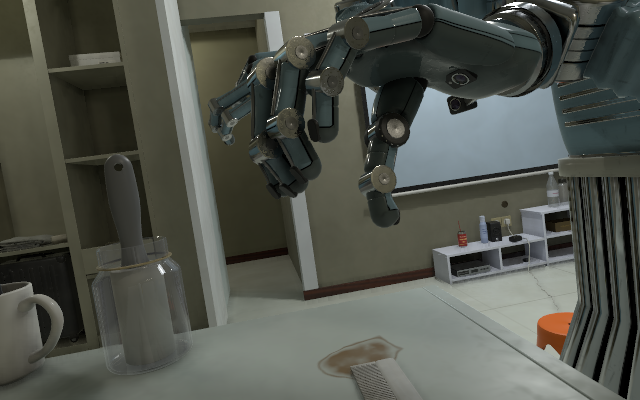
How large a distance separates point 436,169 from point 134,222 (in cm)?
300.9

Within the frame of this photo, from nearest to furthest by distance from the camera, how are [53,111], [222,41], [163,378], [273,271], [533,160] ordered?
[163,378] → [53,111] → [533,160] → [273,271] → [222,41]

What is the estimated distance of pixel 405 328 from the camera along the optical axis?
0.45m

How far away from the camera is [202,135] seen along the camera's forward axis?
3.44 metres

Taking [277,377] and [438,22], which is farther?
[277,377]

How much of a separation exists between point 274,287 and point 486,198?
6.258 ft

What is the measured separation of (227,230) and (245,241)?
244 millimetres

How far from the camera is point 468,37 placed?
9.33 inches

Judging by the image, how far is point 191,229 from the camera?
9.344 ft

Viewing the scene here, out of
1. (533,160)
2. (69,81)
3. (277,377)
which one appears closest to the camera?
(277,377)

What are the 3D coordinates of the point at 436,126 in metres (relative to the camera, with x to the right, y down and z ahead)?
(0.884, -0.558, 3.226)

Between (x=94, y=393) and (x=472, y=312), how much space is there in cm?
39.2

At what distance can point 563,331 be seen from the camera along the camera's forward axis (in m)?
1.54

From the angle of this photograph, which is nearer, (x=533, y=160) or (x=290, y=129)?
(x=290, y=129)

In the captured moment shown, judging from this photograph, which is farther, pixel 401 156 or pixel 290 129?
pixel 401 156

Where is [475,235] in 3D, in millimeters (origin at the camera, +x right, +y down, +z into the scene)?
(1241, 283, 3392)

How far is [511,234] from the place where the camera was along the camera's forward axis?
11.286 feet

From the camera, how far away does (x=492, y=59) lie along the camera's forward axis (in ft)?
0.84

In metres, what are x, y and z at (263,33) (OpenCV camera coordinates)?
(-0.491, -1.447, 3.694)

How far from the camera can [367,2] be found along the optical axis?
2.735ft

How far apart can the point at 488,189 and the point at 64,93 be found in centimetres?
316.8

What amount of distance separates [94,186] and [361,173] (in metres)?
1.98

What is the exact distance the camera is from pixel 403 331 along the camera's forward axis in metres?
0.44
